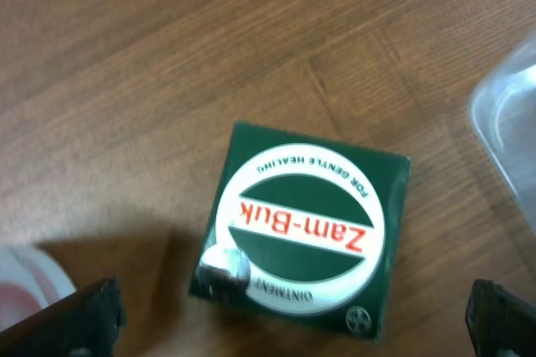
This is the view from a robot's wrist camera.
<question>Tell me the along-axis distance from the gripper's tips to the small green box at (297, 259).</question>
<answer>25 mm in the pointing direction.</answer>
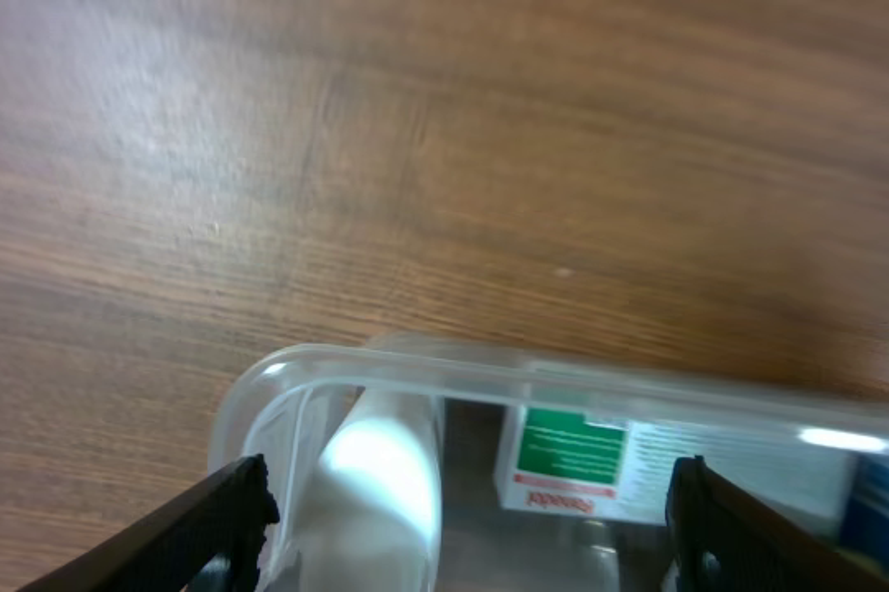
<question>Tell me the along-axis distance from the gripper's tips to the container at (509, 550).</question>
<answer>75 mm in the pointing direction.</answer>
